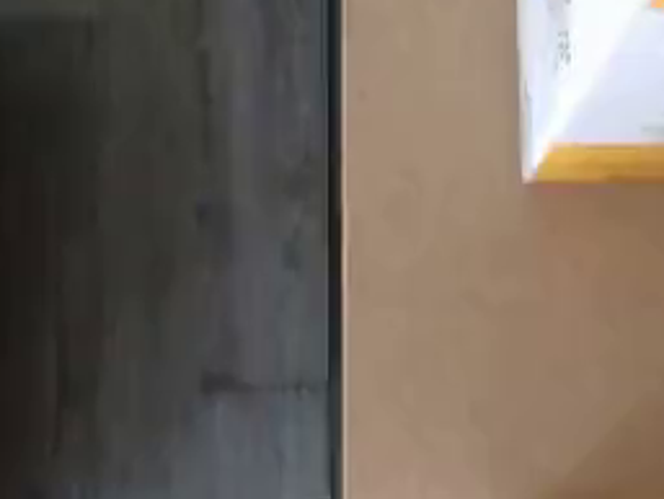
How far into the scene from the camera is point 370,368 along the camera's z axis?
0.252 meters

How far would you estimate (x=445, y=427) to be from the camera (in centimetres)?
25.1

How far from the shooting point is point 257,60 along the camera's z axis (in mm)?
1012

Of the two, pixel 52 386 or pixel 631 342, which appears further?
pixel 52 386

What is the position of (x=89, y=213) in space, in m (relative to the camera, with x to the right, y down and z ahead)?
(-0.154, -0.023, 0.993)

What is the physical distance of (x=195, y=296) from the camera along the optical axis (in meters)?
0.984

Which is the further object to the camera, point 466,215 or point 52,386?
point 52,386

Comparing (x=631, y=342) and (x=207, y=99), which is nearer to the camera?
(x=631, y=342)

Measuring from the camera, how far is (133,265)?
3.241 ft

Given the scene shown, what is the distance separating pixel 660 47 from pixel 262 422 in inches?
31.67

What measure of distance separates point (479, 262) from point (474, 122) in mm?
23

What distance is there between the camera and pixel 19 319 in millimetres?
981

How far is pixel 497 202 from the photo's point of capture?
0.842 feet

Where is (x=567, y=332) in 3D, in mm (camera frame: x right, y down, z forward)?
(38, 13, 253)

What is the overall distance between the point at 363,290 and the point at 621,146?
0.050 metres

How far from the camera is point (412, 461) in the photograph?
0.250 metres

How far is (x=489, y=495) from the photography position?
249mm

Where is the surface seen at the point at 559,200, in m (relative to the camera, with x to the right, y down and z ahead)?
(0.038, -0.008, 0.256)

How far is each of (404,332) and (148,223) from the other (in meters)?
0.751

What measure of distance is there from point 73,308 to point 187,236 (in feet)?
0.277

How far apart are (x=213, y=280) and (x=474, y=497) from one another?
29.29 inches
